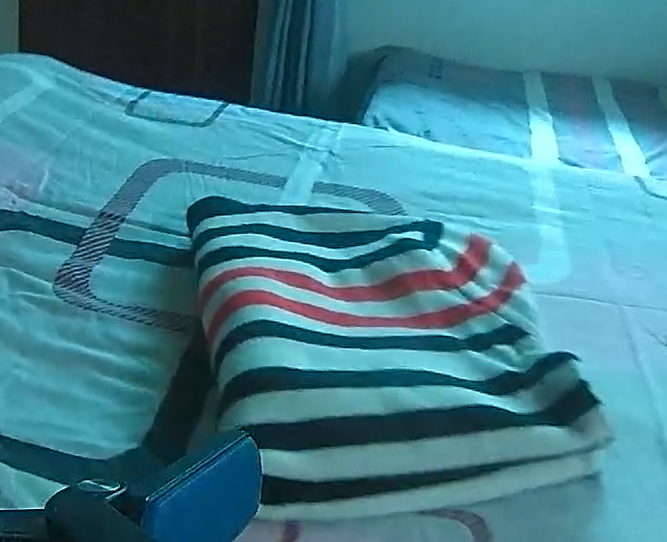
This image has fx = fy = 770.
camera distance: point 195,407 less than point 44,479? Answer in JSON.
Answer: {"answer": false}
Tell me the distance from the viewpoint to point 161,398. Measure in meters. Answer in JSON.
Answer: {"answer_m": 0.478}
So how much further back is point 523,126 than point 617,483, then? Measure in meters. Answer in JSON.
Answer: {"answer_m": 1.345}
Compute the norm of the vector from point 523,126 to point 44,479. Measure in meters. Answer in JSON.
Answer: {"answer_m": 1.566}
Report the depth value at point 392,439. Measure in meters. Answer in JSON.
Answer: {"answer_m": 0.399}
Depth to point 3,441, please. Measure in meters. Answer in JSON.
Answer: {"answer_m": 0.429}
